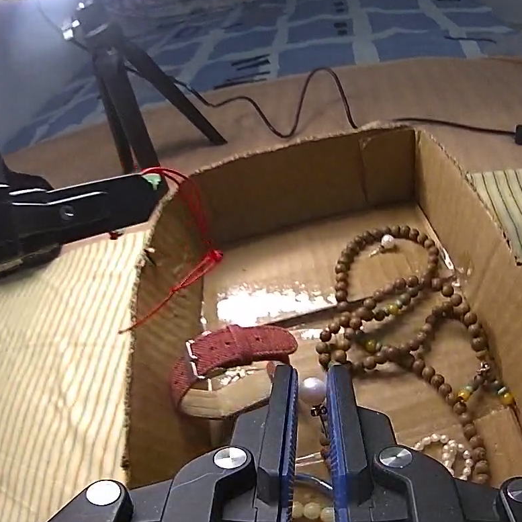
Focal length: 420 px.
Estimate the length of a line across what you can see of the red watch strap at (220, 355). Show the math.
True size ≈ 5.8 cm
Edges: (169, 378), (283, 328)
Apparent size = √((283 − 169)² + (378 − 328)²) = 124 px
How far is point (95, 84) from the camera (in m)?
0.723
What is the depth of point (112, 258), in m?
0.310
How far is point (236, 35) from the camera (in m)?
0.697
